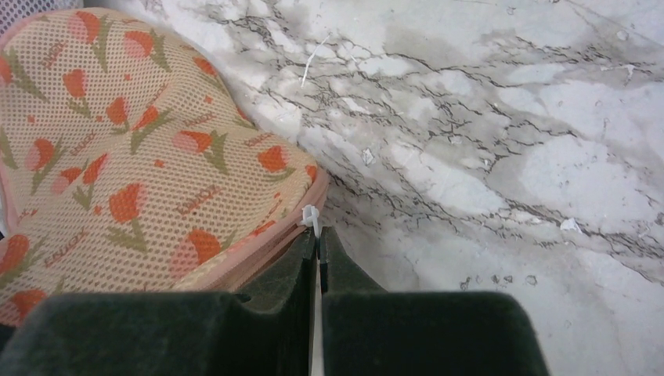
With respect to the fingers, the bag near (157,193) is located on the left.
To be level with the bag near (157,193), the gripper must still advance 2 cm.
